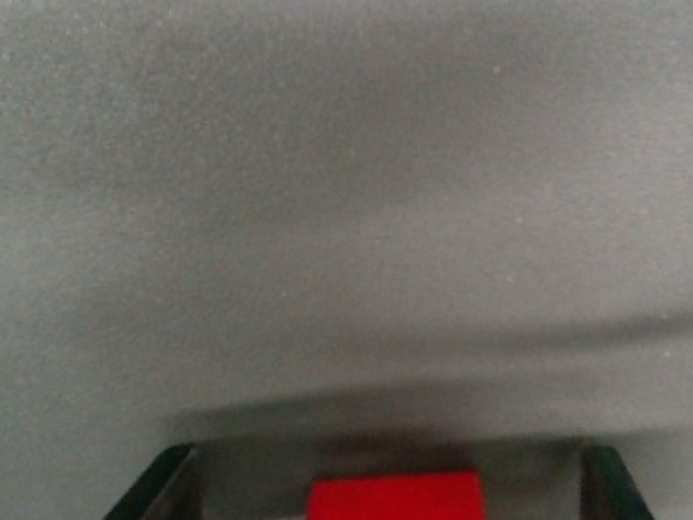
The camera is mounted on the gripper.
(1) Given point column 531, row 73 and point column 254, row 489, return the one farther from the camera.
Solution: Point column 254, row 489.
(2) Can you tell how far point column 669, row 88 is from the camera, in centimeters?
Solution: ~11.4cm.
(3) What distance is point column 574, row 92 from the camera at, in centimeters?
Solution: ~11.5cm.
